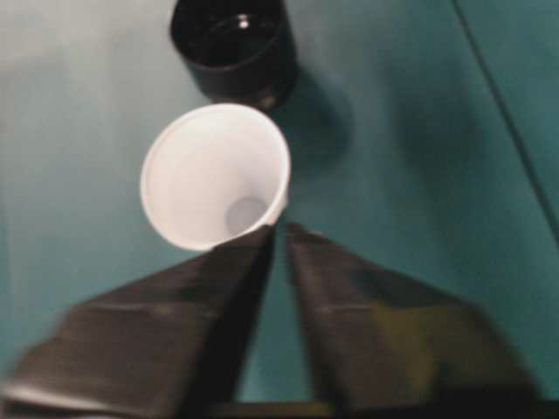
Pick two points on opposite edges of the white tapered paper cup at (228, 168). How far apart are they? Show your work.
True span: about 7.9 cm
Edge pixels: (141, 203), (287, 146)
Apparent span = sqrt((287 - 141)^2 + (203 - 146)^2) = 157 px
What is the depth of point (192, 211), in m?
0.321
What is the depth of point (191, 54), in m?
0.347
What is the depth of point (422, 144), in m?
0.343
